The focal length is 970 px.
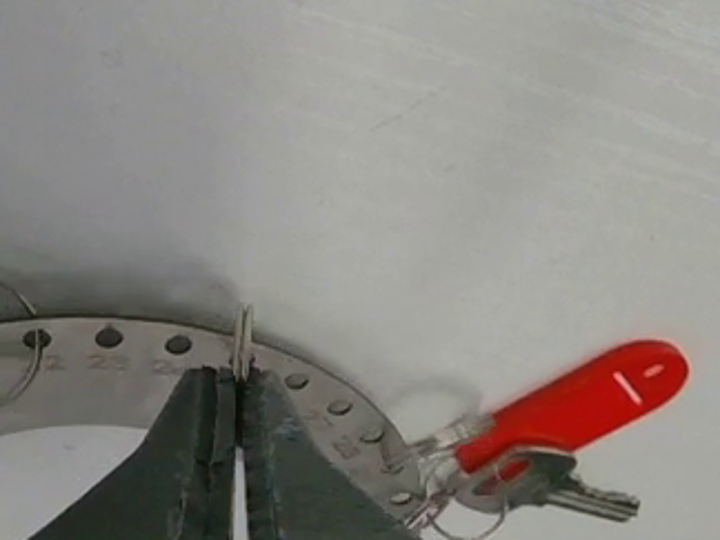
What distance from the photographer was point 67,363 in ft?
0.516

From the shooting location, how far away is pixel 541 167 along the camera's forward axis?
6.14 inches

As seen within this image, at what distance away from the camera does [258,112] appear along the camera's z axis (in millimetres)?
137

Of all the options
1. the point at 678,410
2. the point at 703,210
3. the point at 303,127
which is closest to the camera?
the point at 303,127

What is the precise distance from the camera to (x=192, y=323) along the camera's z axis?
0.533 ft

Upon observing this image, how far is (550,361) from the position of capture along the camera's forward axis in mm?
191

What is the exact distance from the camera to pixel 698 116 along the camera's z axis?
15.6cm

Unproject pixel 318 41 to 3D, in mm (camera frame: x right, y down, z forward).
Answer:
(-6, -31, 132)

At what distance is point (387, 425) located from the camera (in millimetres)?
185

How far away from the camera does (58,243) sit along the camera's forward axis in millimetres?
145

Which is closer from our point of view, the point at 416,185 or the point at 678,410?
the point at 416,185

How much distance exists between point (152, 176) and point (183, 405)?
0.037m

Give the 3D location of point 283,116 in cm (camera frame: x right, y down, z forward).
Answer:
(-1.1, -2.2, 13.9)

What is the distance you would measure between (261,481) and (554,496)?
0.447ft

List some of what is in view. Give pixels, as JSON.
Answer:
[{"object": "keyring", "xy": [54, 367]}]

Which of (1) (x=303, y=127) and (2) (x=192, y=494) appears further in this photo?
(1) (x=303, y=127)

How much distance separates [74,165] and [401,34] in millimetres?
50

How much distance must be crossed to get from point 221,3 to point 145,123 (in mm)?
21
